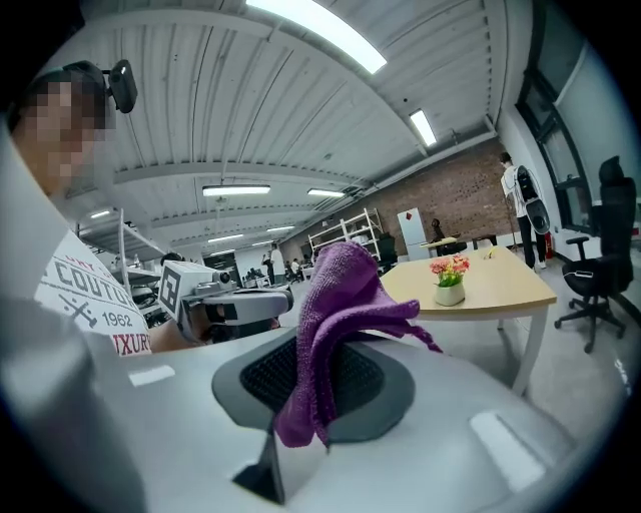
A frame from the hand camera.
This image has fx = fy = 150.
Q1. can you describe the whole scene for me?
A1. it's a wide fisheye view of a big indoor workspace with a white ribbed ceiling, long lights and a brick wall at the back. a purple cloth is up close in front, with a light wooden table holding potted flowers behind it. there's a person in a printed white shirt on the left, an office chair on the right and a few more people further back.

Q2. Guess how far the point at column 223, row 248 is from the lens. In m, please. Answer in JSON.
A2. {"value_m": 5.40}

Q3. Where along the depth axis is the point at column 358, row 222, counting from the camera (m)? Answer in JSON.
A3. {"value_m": 5.20}

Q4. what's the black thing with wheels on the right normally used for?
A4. sitting on

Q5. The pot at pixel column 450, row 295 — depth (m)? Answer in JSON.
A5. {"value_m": 0.50}

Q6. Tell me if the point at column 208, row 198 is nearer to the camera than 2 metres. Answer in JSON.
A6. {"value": false}

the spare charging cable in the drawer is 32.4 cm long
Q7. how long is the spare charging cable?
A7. the spare charging cable is 32.4 cm long.

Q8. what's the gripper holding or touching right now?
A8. a purple cloth

